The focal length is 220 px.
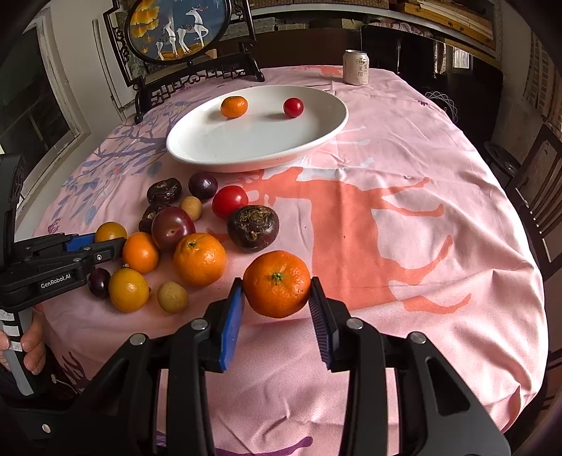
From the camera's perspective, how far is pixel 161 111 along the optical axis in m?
0.466

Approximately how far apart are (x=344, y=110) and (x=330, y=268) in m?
0.212

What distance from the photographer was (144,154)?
31.4 cm

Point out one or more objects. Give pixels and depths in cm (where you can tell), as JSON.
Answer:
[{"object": "tangerine", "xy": [276, 283], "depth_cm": 10.8}, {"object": "pink printed cloth", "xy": [404, 217], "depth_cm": 16.9}, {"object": "framed deer screen", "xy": [179, 28]}, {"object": "drink can", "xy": [355, 67], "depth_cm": 37.5}]

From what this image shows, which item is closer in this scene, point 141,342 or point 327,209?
point 141,342

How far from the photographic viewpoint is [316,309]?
0.096 meters

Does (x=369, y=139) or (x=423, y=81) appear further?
(x=423, y=81)

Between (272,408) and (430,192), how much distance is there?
0.755 feet

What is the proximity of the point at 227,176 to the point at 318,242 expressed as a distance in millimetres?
129

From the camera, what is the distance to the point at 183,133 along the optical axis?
28.2 cm

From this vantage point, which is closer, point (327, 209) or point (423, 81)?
point (327, 209)

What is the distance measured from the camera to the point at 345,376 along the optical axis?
0.102 meters

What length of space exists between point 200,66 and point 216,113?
317mm

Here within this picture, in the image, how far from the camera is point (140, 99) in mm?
456

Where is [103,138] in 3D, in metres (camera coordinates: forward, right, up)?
(0.994, -1.162, 0.604)

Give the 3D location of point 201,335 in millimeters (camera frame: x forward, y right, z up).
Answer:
(69, -28, -39)

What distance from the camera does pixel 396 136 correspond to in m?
0.247

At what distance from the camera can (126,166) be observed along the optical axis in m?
0.301
